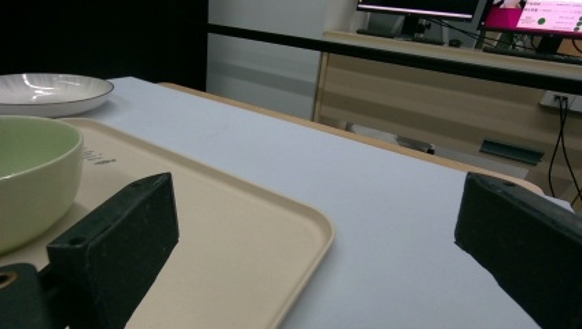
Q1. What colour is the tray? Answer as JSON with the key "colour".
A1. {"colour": "beige"}

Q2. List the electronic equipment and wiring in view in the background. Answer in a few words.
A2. Two monitors, cables, a wall outlet

Q3. how far away is the tray at [227, 233] from the camera in this shot
In millimeters, please. A rough figure will do.
A3. 235

Q4. Next, the distance between the tray at [227, 233] and the spot at [514, 193]. In millimeters, please. A rough figure will do.
A4. 199

Q5. what depth is the spot at [356, 41] at
In millimeters, please. A rough figure will do.
A5. 1253

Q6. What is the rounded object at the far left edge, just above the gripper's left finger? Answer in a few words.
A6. A light green bowl

